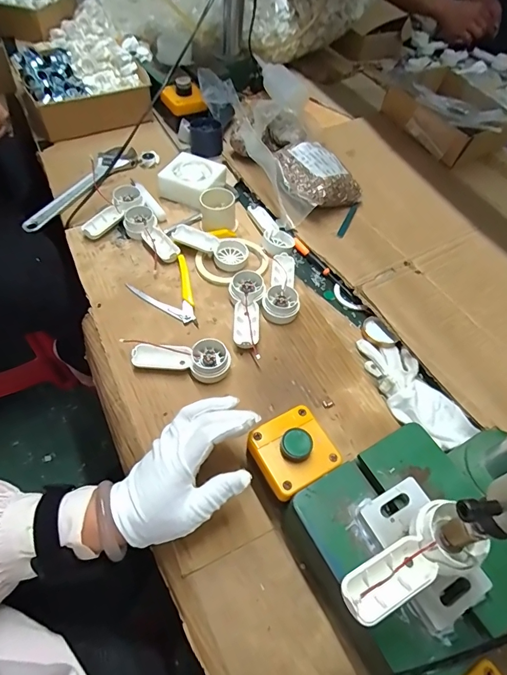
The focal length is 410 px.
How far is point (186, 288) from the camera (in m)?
0.54
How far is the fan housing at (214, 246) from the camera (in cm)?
58.6
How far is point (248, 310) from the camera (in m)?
0.51
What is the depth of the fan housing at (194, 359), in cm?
47.2
